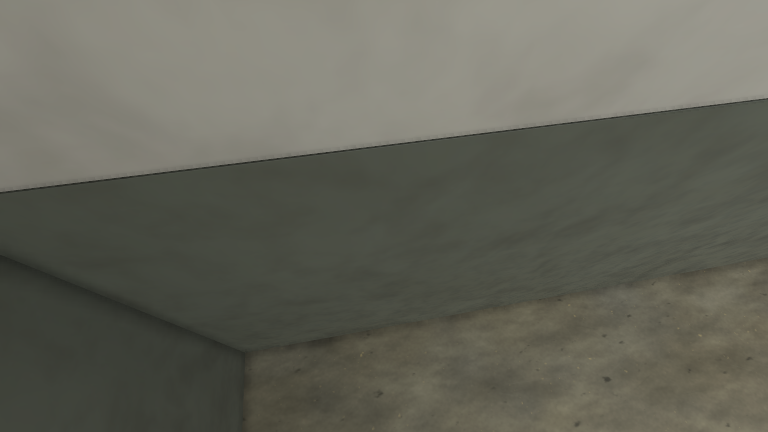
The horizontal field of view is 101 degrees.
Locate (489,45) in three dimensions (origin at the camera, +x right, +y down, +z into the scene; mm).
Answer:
(108, -174, 327)

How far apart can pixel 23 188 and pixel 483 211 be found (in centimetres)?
67.3

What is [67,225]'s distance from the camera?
1.460 ft

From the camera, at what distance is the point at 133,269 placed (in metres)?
0.582

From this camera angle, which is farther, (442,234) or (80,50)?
(442,234)

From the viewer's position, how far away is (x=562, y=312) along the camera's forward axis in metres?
1.460

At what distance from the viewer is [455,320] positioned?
56.45 inches

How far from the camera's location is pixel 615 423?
4.081 ft

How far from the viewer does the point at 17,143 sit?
327mm

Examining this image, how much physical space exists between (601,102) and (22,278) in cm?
89.7

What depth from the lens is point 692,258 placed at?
132.8cm

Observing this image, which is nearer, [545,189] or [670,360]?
[545,189]

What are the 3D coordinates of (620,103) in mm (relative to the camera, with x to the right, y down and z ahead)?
(324, -154, 438)

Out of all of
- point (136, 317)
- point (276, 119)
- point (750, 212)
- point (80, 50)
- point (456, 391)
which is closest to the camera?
point (80, 50)

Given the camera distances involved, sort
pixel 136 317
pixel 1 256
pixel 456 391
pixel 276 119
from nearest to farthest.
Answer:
pixel 276 119 < pixel 1 256 < pixel 136 317 < pixel 456 391

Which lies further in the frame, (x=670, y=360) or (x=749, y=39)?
(x=670, y=360)

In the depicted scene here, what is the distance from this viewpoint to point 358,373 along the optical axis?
51.92 inches

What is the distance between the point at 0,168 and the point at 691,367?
2104 millimetres

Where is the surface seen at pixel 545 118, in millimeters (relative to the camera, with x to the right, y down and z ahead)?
(221, -133, 437)

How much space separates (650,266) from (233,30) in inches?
64.97

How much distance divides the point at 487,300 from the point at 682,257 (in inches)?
31.09

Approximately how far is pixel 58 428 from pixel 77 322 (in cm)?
16.7

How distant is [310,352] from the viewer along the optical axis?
1357mm
